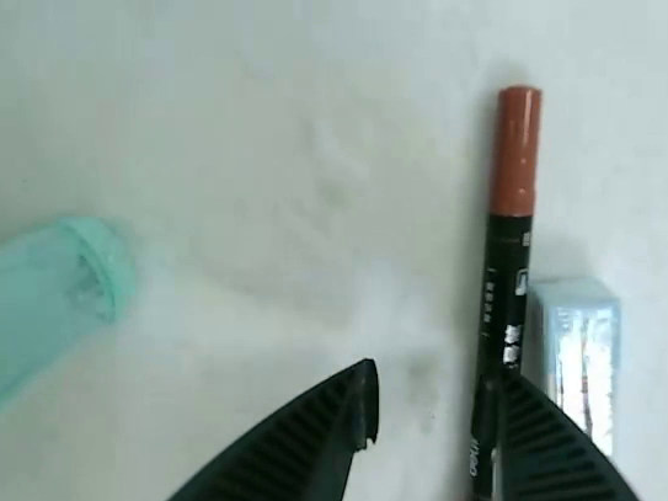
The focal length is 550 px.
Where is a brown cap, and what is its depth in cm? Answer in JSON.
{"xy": [512, 200], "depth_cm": 11.5}
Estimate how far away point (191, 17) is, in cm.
10.5
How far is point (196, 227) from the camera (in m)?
0.119
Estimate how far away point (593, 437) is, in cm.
13.0
